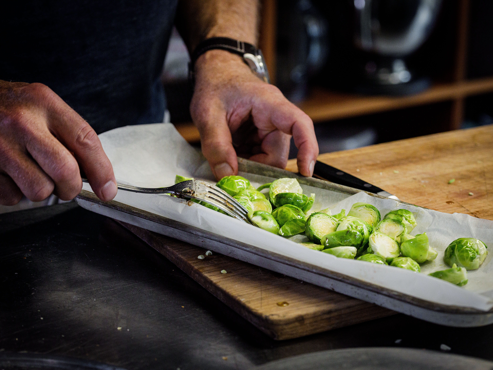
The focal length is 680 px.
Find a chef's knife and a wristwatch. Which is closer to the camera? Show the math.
Chef's knife: at (346, 179), depth ≈ 72.9 cm
Wristwatch: at (234, 48), depth ≈ 85.4 cm
Depths: 72.9 < 85.4
Closer: chef's knife
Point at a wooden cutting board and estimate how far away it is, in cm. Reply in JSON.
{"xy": [263, 292], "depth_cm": 55.4}
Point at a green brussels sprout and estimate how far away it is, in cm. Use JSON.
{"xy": [342, 238], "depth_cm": 58.8}
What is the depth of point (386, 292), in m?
0.51
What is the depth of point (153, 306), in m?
0.56
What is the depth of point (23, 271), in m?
0.61
